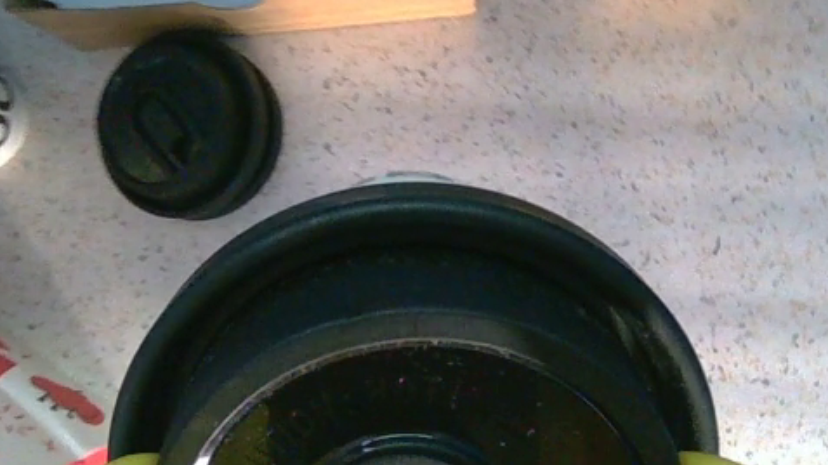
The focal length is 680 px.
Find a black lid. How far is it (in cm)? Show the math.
Location: (188, 117)
Edges: (122, 63), (252, 193)
Span in the image = √((252 - 122)² + (193 - 63)²) = 184 px
True span ≈ 8.5 cm
Distance = focal length × true span / span in the image = 680 × 8.5 / 184 = 31.4 cm
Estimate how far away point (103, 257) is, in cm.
34.8
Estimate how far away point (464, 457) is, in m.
0.079
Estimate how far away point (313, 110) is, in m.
0.339
